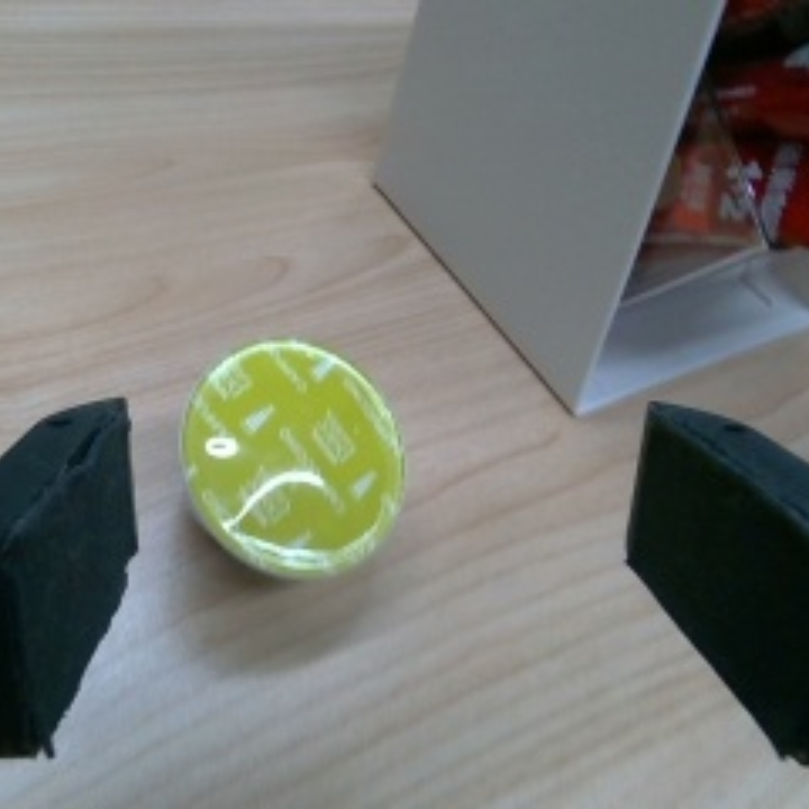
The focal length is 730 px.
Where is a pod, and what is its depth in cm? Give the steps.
Location: (294, 456)
Endpoints: (293, 342), (293, 578)
Size in the image = 578 - 342 = 236 px
True size ≈ 5.0 cm
Distance = focal length × true size / size in the image = 730 × 5.0 / 236 = 15.5 cm
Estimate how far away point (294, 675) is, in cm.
16.3
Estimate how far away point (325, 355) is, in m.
0.162
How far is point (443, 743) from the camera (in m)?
0.159
